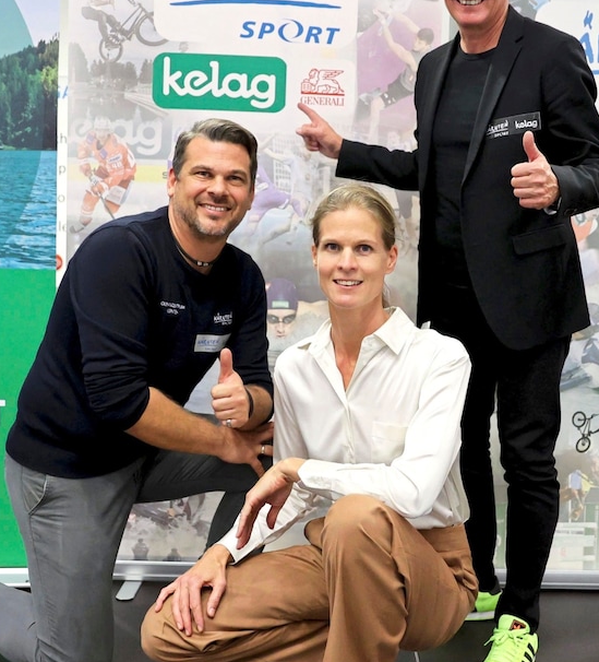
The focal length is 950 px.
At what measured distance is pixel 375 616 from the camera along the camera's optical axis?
174 cm

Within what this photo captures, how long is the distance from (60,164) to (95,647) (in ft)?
4.53

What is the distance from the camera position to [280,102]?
9.21 feet

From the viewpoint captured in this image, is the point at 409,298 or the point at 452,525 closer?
the point at 452,525

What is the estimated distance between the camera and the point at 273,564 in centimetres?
195

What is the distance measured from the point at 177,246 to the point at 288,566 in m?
0.77

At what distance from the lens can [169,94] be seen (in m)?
2.80

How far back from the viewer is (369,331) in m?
2.01

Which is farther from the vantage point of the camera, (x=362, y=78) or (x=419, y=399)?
(x=362, y=78)

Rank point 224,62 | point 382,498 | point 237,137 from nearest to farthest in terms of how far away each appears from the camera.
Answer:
point 382,498, point 237,137, point 224,62

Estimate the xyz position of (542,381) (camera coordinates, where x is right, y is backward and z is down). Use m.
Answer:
(0.60, -2.33, 0.12)

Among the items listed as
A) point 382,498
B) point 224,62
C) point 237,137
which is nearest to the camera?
point 382,498

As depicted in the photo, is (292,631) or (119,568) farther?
(119,568)

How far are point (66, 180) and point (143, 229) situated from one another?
76 cm

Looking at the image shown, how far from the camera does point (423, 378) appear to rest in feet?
6.35

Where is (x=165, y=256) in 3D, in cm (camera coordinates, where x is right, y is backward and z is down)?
(-30, -217, -17)

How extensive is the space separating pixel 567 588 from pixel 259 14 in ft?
6.45

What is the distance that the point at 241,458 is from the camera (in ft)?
7.45

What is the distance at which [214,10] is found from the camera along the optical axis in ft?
9.09

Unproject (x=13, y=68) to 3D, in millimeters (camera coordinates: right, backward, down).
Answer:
(-829, -2795, -761)

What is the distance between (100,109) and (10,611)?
1418 mm

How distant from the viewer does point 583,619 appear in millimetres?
2716

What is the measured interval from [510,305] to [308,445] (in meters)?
0.62
